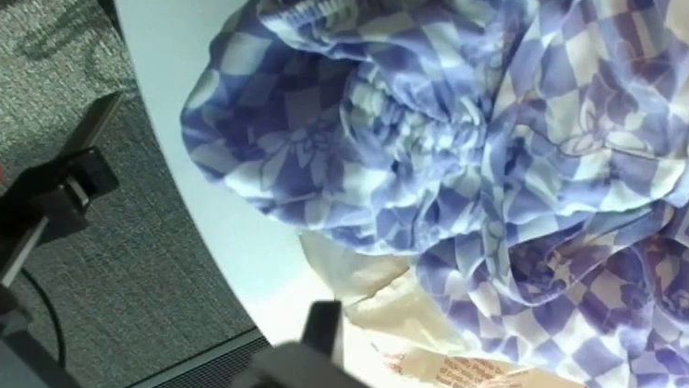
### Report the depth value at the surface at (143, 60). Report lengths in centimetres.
29 cm

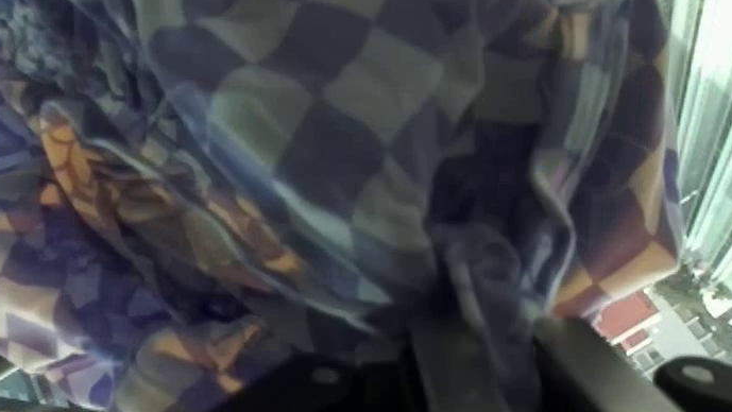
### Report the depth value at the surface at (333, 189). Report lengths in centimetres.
12 cm

